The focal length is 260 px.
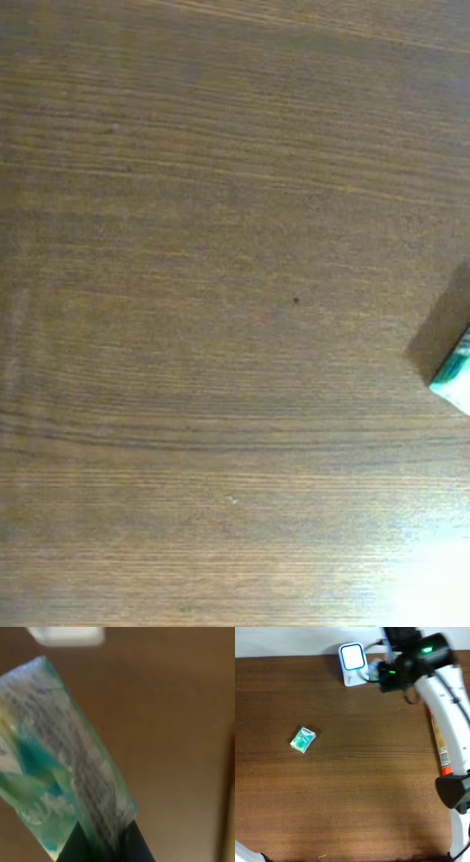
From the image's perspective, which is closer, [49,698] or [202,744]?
[49,698]

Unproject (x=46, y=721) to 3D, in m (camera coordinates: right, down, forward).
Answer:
(-0.022, -0.007, 0.081)

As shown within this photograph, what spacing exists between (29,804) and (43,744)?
0.107 ft

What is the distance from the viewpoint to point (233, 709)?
0.345 m

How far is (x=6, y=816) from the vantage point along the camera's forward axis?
0.336 meters

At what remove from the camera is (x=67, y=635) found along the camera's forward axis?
0.336 meters

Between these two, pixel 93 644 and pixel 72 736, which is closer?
pixel 72 736

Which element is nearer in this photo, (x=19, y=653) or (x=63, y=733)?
(x=63, y=733)

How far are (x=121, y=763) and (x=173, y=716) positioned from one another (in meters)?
0.093

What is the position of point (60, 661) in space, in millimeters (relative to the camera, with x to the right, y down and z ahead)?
(-76, -110, 337)

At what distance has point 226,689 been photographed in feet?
1.132

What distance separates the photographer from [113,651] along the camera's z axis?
1.114 feet

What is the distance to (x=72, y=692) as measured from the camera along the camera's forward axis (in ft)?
1.111

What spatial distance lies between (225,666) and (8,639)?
29.1cm

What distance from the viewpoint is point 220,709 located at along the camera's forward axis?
34.5 centimetres

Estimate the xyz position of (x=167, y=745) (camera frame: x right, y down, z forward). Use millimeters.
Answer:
(65, 1, 343)

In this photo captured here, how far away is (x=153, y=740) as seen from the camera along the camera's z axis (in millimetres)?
342

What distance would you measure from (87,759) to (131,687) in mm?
272

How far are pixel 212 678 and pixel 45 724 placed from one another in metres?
0.313

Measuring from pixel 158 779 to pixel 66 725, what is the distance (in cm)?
27.3

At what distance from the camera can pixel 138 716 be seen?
34.1 centimetres
